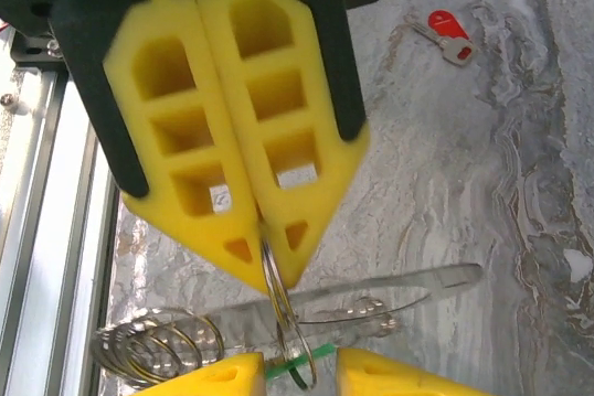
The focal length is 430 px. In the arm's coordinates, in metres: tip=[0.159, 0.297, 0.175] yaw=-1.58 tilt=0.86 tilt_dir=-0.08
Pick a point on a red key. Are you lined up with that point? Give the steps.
Red key: at (441, 20)
Where the gripper would land, going straight down: (279, 388)
Offset right in the picture ≈ 0.130 m
Offset up in the picture ≈ 0.268 m
Picture right, in the arm's axes = (cos(yaw), sin(yaw)) = (cos(-1.58), sin(-1.58)) = (-0.009, -1.000)
Picture up, in the arm's axes = (-sin(yaw), cos(yaw)) = (1.000, -0.009)
Move = offset right × picture right + offset up × picture up = 0.130 × (-0.009, -1.000) + 0.268 × (1.000, -0.009) = (0.267, -0.132) m
Goal = tip + move = (0.159, 0.297) + (0.267, -0.132) = (0.426, 0.165) m
Distance to move = √(0.267² + (-0.132)²) = 0.298 m
Lined up (within 0.02 m)? 0.298 ≥ 0.02, so no
